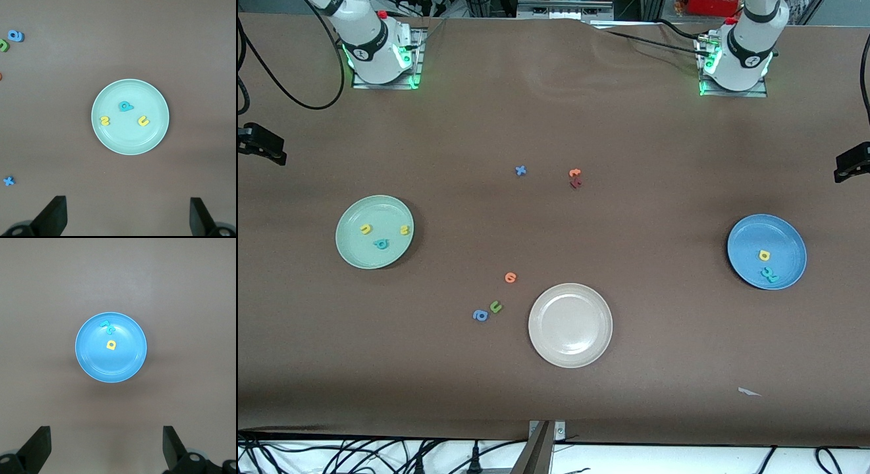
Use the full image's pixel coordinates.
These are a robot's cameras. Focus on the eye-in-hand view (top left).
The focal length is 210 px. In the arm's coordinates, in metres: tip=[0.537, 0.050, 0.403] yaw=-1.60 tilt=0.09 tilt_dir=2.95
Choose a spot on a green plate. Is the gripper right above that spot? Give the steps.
Green plate: at (129, 141)
Spot straight below the gripper: (140, 117)
Error right in the image ≈ -0.030 m
Error up in the image ≈ -0.068 m
Image right, in the arm's axes = (cos(yaw), sin(yaw)) = (cos(-1.60), sin(-1.60)) = (-0.029, -1.000)
Image up, in the arm's axes = (-sin(yaw), cos(yaw)) = (1.000, -0.029)
Move = error right * image right + error up * image up = -0.030 * (-0.029, -1.000) + (-0.068) * (1.000, -0.029) = (-0.067, 0.032) m
New position = tip + move = (0.537, 0.050) + (-0.067, 0.032) = (0.470, 0.082) m
Distance to move = sqrt((-0.067)^2 + 0.032^2) = 0.074 m
Lined up (within 0.02 m)? 0.074 >= 0.02, so no
